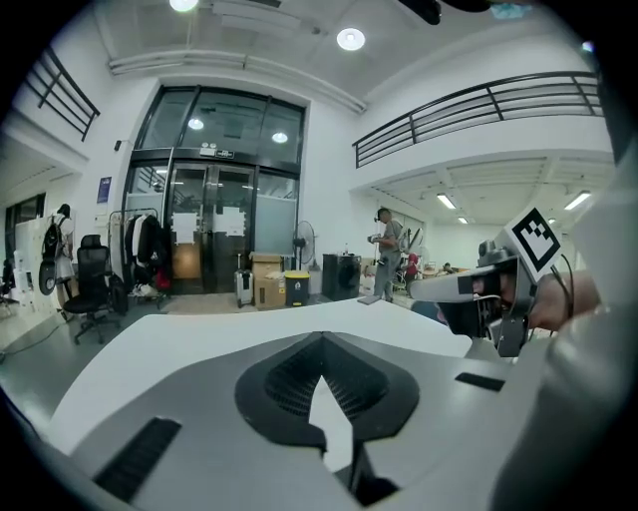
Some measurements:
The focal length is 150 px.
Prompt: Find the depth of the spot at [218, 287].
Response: About 2608 mm

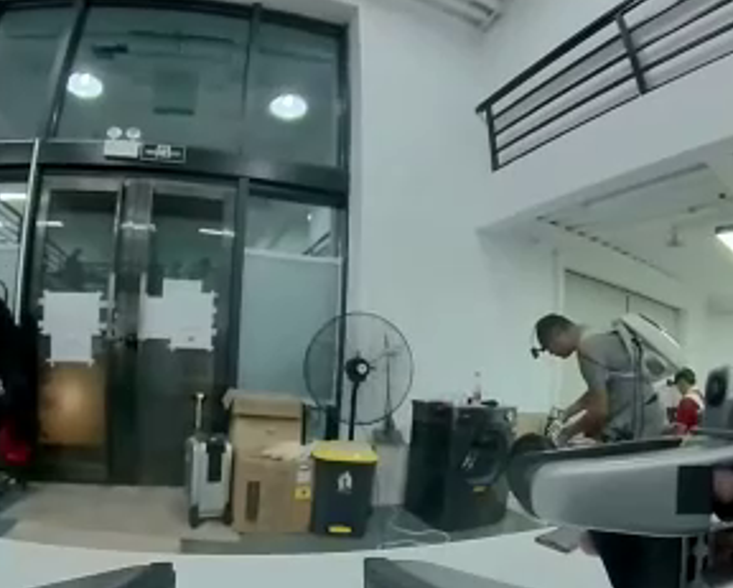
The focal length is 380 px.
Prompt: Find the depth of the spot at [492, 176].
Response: About 3632 mm

